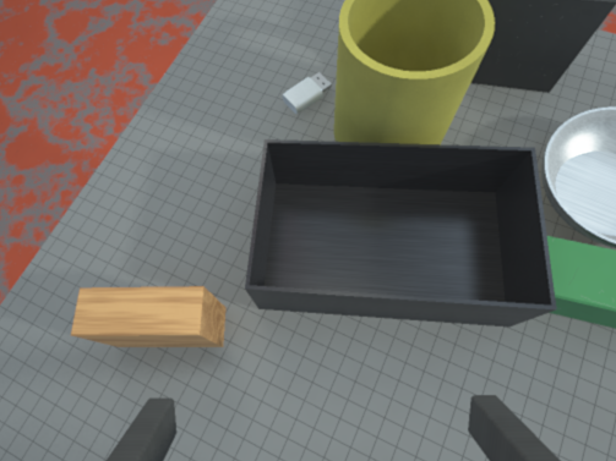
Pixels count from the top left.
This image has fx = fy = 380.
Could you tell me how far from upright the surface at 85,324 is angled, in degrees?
90
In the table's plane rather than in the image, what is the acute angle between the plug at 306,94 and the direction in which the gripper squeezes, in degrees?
37
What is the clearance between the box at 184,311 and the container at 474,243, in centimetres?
1.9
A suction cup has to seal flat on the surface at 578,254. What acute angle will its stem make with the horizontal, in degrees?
90
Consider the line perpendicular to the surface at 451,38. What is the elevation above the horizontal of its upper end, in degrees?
0
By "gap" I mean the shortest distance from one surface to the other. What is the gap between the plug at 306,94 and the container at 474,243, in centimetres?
5.4
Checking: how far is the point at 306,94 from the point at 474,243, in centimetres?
14.8
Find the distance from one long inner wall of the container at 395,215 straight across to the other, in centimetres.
8.1
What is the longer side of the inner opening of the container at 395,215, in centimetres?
13.7
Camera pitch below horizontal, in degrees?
66
